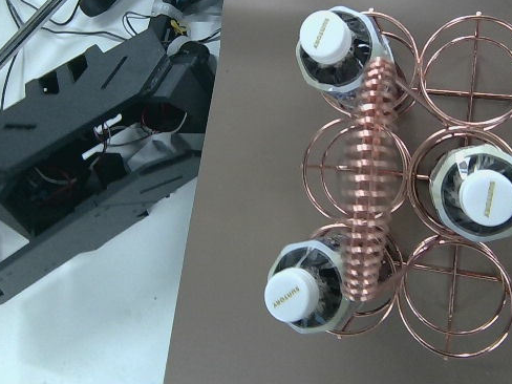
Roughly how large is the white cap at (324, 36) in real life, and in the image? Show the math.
True size ≈ 3.3 cm
Opposite edges: (306, 18), (344, 56)
Size in the image = √((344 - 306)² + (56 - 18)²) = 54 px
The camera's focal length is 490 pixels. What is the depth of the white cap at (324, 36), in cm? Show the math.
Depth = focal length · true size / size in the image = 490 · 3.3 / 54 = 29.9 cm
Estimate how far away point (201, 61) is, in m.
0.624
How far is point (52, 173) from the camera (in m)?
0.594
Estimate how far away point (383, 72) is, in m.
0.323
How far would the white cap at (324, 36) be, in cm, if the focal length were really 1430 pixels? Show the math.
Depth = focal length · true size / size in the image = 1430 · 3.3 / 54 = 87.4 cm
